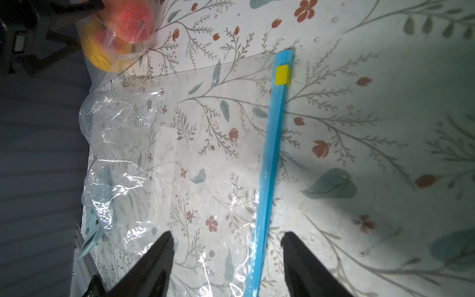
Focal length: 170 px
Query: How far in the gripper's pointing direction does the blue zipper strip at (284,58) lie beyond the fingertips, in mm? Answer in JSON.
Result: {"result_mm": 86}
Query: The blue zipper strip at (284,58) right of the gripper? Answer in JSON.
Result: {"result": true}
